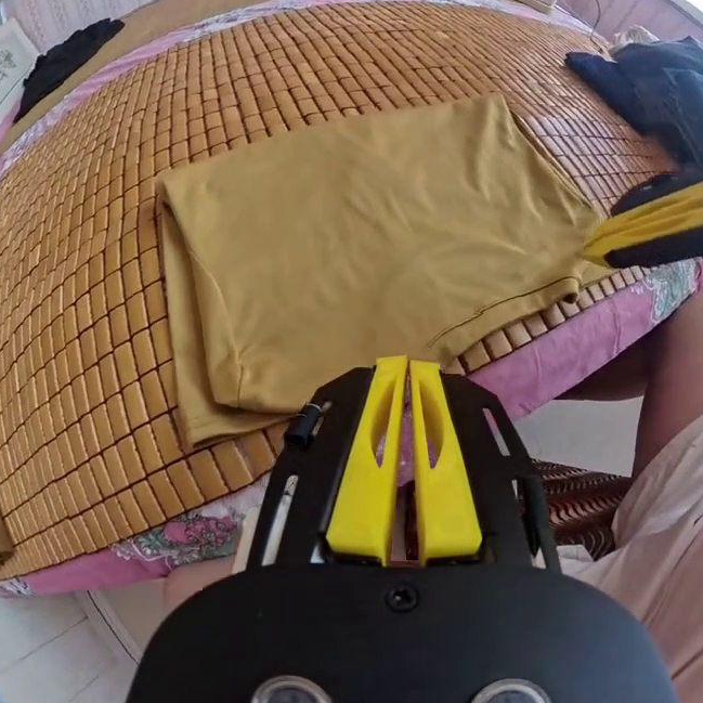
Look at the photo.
From where this photo was taken, how far away is the spot at x=442, y=282? Use cm.
=> approx. 24.6 cm
How far does the spot at x=476, y=245 lie from the point of view of this shot? Use cm.
=> approx. 25.5 cm
Depth reading at the spot at x=650, y=451? Use cm.
=> approx. 23.6 cm
Distance to the spot at x=642, y=373 exceeds distance to the spot at x=438, y=207 by how much? Use cm.
=> approx. 7.5 cm
So how far away from us is the spot at x=276, y=313 in this picture? Use cm.
=> approx. 24.5 cm
I want to know how far the spot at x=365, y=532 is from the camera. Use cm.
=> approx. 6.1 cm
distance the spot at x=642, y=373 and the spot at x=650, y=451
Use cm.
=> approx. 17.6 cm
